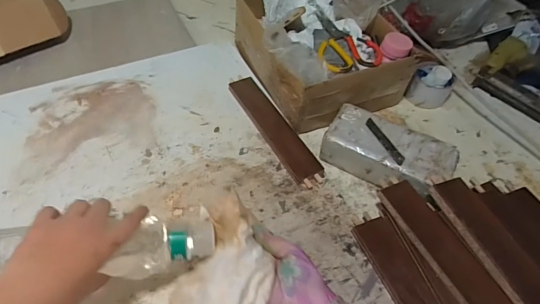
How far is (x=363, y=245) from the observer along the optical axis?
493 millimetres

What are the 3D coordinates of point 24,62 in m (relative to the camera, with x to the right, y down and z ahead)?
(-0.510, -0.185, 0.695)

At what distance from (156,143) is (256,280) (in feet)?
1.10

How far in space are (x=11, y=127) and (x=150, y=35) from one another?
36.1 cm

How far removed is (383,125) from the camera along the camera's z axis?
591 mm

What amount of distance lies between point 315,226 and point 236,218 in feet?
0.57

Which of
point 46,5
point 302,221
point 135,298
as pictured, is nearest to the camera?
point 135,298

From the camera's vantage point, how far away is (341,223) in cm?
52.4

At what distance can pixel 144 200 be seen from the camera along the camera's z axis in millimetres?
520

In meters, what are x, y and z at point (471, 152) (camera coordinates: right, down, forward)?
(0.383, 0.001, 0.666)

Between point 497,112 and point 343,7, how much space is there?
391 millimetres

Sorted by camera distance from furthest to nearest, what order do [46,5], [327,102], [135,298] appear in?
[46,5] → [327,102] → [135,298]

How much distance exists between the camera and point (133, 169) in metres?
0.55

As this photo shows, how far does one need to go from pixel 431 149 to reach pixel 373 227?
0.574ft

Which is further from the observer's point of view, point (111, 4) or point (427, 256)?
point (111, 4)

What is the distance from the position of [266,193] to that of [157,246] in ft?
0.67

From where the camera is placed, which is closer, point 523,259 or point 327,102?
point 523,259

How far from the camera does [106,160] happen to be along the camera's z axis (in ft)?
1.84

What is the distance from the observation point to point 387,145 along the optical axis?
1.846 feet

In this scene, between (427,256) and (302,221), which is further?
(302,221)

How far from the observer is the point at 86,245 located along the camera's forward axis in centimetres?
30.1

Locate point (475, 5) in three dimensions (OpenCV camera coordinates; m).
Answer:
(0.440, -0.314, 0.756)

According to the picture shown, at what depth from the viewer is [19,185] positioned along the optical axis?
20.45 inches
